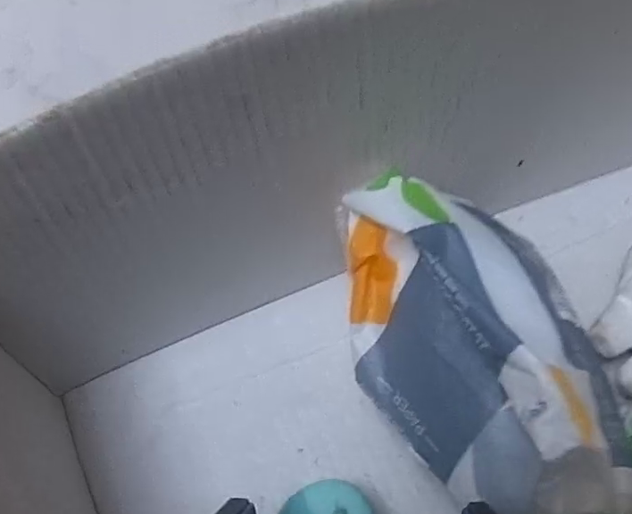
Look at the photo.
Is the spot at (228, 76) more than 70 millimeters from where the picture was taken? Yes or no?
yes

The spot at (95, 31) is how far from the camera? Use mm. Digits only.
336

how far between the spot at (395, 360) and the spot at (365, 468)
Use mm. Digits only.
41

How far away does the spot at (64, 326) sit from the point where this was shot? Use mm. Digits only.
199

The spot at (411, 108) is less than 400 millimeters from camera, true? Yes or no?
yes

Is it the case that the spot at (395, 360) is closer to the camera than the spot at (270, 335)? Yes or no?
yes

Distance of the spot at (365, 468) from the lens? Use mm. Digits only.
201

Using depth, how far is the spot at (228, 76) from the spot at (411, 108)? Use mm. Digits only.
59

